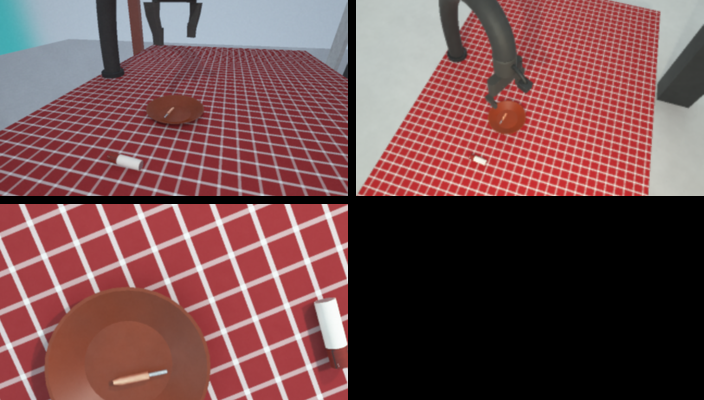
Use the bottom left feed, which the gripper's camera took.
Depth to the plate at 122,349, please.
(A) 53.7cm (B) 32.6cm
B
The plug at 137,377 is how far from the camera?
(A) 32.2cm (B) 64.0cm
A
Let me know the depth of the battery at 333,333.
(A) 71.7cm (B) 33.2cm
B
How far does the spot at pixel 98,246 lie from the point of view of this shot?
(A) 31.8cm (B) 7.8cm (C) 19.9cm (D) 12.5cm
A
